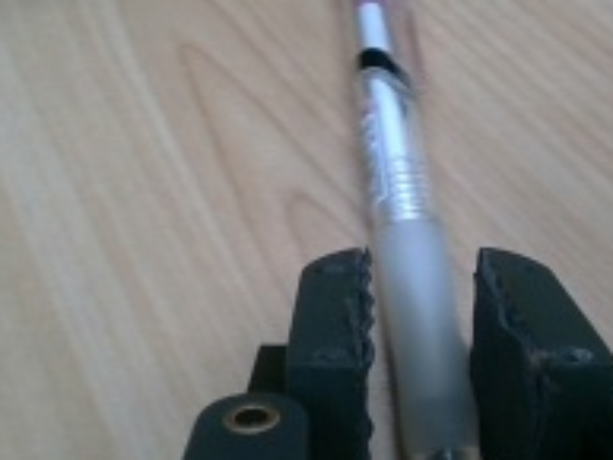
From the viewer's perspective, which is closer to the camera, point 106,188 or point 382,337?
point 382,337

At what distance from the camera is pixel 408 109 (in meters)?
0.14

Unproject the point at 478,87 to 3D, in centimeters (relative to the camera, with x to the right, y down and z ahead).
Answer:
(3.7, -3.0, 14.6)

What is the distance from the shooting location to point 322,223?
0.420 ft

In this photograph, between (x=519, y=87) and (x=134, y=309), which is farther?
(x=519, y=87)

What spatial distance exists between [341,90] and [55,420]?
84mm

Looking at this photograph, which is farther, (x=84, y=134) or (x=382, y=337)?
(x=84, y=134)

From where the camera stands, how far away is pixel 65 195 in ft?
0.45

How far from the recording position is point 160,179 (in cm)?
13.7

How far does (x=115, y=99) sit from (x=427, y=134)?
2.59 inches

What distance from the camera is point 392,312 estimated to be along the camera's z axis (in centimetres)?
9.5

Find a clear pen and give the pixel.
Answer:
[392, 160]

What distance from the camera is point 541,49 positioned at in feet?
0.50

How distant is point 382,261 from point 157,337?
42 mm

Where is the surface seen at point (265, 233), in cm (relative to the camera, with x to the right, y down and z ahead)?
(-0.7, 0.1, 12.8)

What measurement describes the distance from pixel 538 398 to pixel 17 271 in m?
0.10

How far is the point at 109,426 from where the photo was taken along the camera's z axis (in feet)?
0.36

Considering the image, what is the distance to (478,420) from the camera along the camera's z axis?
8.4 centimetres
